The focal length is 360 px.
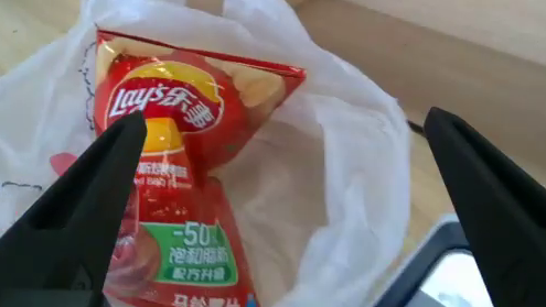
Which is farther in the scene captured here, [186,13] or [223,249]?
[186,13]

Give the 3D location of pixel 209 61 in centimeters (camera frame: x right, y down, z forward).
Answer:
(-4.4, -6.4, 24.3)

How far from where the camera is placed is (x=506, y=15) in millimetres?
329

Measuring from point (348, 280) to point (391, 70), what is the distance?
27.4 centimetres

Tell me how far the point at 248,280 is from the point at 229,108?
10.7cm

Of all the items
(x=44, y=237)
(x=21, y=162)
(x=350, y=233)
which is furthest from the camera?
(x=21, y=162)

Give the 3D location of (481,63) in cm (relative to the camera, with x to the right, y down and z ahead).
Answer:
(21.8, -9.5, 37.5)

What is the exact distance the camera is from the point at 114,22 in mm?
260

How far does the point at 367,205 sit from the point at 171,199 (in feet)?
0.322

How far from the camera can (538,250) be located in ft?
0.242

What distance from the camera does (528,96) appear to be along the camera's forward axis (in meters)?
0.346

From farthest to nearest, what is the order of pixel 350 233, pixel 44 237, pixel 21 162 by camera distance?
pixel 21 162 → pixel 350 233 → pixel 44 237

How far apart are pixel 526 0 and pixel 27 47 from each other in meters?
0.551

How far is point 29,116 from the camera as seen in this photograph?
0.767 ft

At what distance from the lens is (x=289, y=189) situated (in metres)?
0.275

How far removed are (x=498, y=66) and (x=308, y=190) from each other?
258 millimetres

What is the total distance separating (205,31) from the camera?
285mm

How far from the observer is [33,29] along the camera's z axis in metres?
0.467

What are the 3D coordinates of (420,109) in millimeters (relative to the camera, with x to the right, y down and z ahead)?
(138, -42, 337)

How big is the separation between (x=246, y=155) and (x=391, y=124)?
0.451 ft

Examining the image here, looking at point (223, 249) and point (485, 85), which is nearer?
point (223, 249)

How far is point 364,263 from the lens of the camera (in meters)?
0.156
